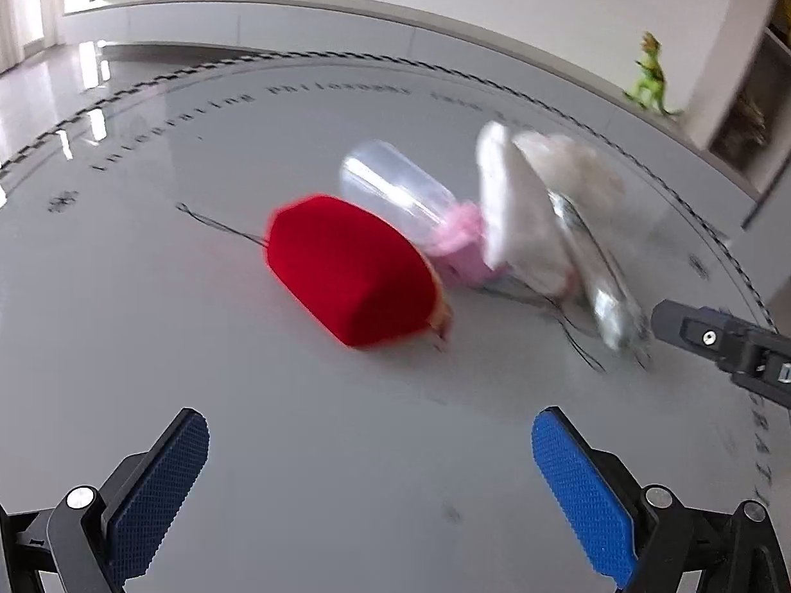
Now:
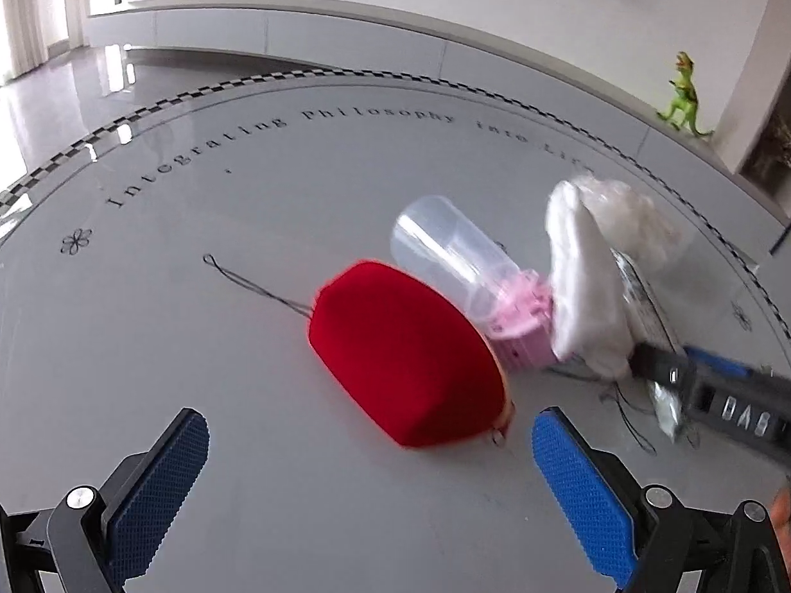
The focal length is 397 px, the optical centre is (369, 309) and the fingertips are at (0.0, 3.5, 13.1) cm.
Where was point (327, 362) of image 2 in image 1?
[280, 276]
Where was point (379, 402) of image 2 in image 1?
[323, 301]
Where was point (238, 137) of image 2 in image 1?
[209, 111]
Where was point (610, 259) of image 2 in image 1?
[541, 190]
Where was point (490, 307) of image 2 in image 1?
[428, 231]
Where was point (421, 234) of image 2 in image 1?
[365, 173]
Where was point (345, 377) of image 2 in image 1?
[296, 287]
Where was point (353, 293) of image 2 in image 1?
[301, 218]
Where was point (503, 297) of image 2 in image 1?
[439, 221]
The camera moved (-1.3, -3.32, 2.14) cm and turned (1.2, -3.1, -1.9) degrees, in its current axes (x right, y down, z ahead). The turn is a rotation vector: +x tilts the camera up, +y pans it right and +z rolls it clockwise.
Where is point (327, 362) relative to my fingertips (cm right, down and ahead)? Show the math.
In image 1: (280, 276)
Lens distortion: small
Corrected for the turn = (280, 276) rotated by (-1.2, 3.1, 1.9) degrees = (303, 282)
Shift in y = 282 − 362 = -80 px
Pixels from centre = 282 − 309 = -27 px
Depth = (focal length × move down − pixels from centre × move ahead) ÷ shift = (397 × (-3.32) − (-27) × 2.14) ÷ (-80) = (-1318.04 − (-57.78)) ÷ (-80) = -1260.26 ÷ (-80) = 15.8 cm
Right of the camera = (x − centre x) × depth ÷ focal length = (327 − 369) × 15.8 ÷ 397 = -1.7 cm
Down from the camera = (y − centre y) × depth ÷ focal length = (362 − 309) × 15.8 ÷ 397 = 2.1 cm
Offset = (right, down, depth) − fingertips = (-1.7, 2.1, 15.8) − (0.0, 3.5, 13.1) = (-1.7, -1.4, 2.7) cm
Is that point where the fingertips would close? no
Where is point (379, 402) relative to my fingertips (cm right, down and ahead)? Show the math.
In image 1: (323, 301)
Lens distortion: small
Corrected for the turn = (323, 301) rotated by (-1.2, 3.1, 1.9) degrees = (345, 308)
Shift in y = 308 − 402 = -94 px
Pixels from centre = 308 − 309 = -1 px
Depth = (focal length × move down − pixels from centre × move ahead) ÷ shift = (397 × (-3.32) − (-1) × 2.14) ÷ (-94) = (-1318.04 − (-2.14)) ÷ (-94) = -1315.9 ÷ (-94) = 14.0 cm
Right of the camera = (x − centre x) × depth ÷ focal length = (379 − 369) × 14.0 ÷ 397 = 0.4 cm
Down from the camera = (y − centre y) × depth ÷ focal length = (402 − 309) × 14.0 ÷ 397 = 3.3 cm
Offset = (right, down, depth) − fingertips = (0.4, 3.3, 14.0) − (0.0, 3.5, 13.1) = (0.4, -0.2, 0.9) cm
Is that point where the fingertips would close? maybe
